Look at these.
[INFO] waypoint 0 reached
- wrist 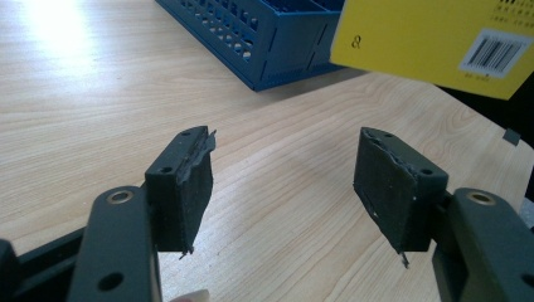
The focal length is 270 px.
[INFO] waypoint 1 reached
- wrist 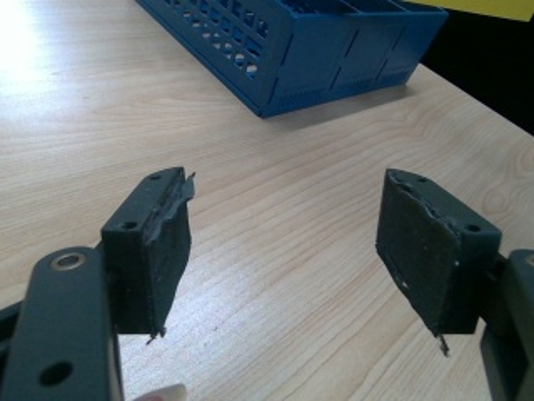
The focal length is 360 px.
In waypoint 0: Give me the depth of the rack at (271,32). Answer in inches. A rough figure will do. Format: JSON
{"estimate_in": 11}
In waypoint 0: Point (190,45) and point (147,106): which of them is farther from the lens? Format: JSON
{"estimate": "point (190,45)"}
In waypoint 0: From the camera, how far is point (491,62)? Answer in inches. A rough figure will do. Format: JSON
{"estimate_in": 8}
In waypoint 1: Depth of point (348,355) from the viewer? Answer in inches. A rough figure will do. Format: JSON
{"estimate_in": 7}
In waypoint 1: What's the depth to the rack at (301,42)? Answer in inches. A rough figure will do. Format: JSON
{"estimate_in": 11}
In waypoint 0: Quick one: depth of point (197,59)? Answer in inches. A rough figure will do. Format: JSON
{"estimate_in": 13}
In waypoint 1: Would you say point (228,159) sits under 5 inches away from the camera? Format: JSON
{"estimate": false}
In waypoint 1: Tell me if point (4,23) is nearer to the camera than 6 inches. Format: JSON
{"estimate": false}
